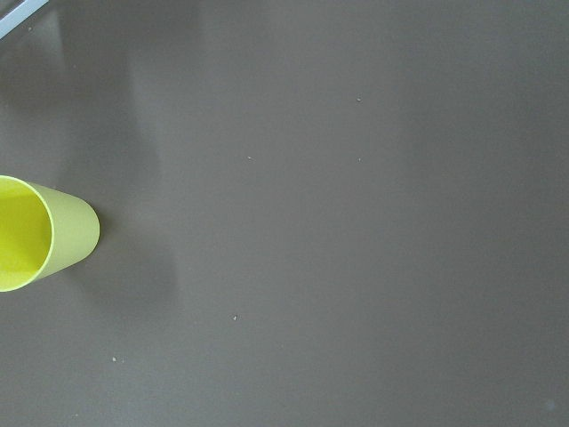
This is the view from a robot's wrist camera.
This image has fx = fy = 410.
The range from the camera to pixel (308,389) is 33 cm.
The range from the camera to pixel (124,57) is 34 cm.
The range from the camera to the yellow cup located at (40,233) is 34 cm.
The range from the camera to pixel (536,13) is 33 cm.
